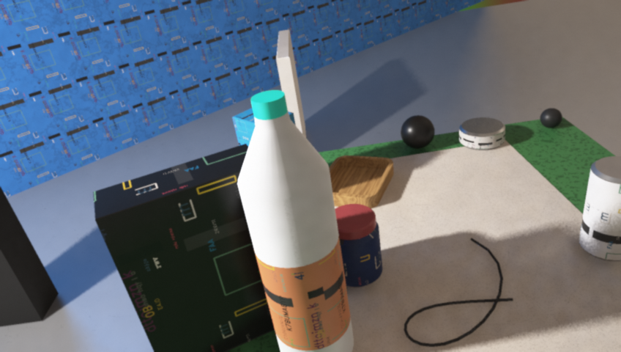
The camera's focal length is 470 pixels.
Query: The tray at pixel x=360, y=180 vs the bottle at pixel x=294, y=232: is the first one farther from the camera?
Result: yes
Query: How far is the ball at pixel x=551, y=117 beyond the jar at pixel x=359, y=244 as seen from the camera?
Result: 13.1 in
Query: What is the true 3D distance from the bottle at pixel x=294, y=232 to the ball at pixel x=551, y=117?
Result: 28.1 in
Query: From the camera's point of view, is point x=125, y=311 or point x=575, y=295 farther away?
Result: point x=125, y=311
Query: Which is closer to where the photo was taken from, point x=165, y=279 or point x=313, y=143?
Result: point x=165, y=279
